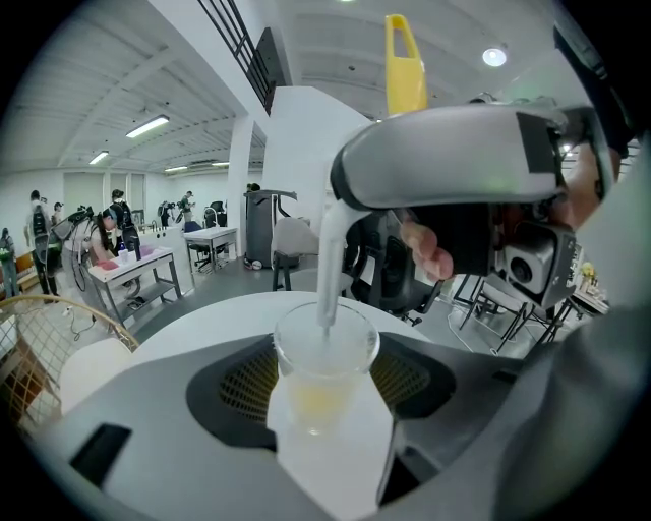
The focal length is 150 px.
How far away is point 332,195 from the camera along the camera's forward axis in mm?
2934

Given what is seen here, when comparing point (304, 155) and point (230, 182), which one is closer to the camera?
point (230, 182)

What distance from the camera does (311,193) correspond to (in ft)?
9.805

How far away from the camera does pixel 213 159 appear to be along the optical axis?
158.99 inches

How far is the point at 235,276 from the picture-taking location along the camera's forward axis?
177.6 centimetres

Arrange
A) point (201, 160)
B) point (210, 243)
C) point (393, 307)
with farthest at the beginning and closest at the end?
point (201, 160) → point (210, 243) → point (393, 307)

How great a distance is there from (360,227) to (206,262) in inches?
112.46

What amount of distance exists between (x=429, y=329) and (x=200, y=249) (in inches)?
131.72

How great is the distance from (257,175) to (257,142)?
1663 millimetres

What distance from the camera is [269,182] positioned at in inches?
114.15

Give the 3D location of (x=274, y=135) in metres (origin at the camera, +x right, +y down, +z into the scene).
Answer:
(-1.033, -2.610, 2.612)

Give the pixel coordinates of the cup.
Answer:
[326,347]

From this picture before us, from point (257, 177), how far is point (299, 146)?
280.5 cm

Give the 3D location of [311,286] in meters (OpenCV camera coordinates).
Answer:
(-0.069, 0.156, 0.897)

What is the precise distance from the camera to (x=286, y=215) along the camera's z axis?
6.334ft

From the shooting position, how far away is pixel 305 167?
283.7cm

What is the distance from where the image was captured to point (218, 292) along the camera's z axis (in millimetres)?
1393

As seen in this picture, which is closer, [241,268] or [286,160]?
[241,268]
